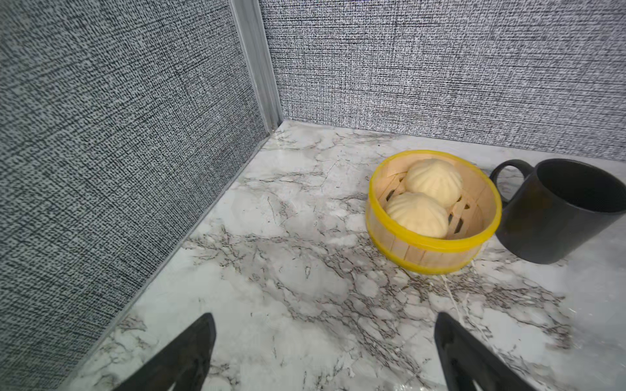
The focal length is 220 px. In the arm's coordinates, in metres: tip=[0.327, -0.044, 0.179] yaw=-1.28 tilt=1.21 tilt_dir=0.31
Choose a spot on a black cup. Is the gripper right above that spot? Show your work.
Black cup: pixel (546, 234)
Going straight down, the gripper lands at: (330, 375)
Error right in the picture ≈ 0.249 m
Error up in the picture ≈ 0.111 m
Picture right, in the arm's axes = (cos(yaw), sin(yaw)) = (cos(-1.28), sin(-1.28)) = (0.287, -0.958)
Picture up, in the arm's axes = (-sin(yaw), cos(yaw)) = (0.958, 0.287)
Move = error right × picture right + error up × picture up = 0.249 × (0.287, -0.958) + 0.111 × (0.958, 0.287) = (0.178, -0.207) m
New position = tip + move = (0.327, -0.044) + (0.178, -0.207) = (0.505, -0.251) m
Length of the move = √(0.178² + (-0.207)²) = 0.273 m
Lined up (within 0.02 m)? 0.273 ≥ 0.02, so no
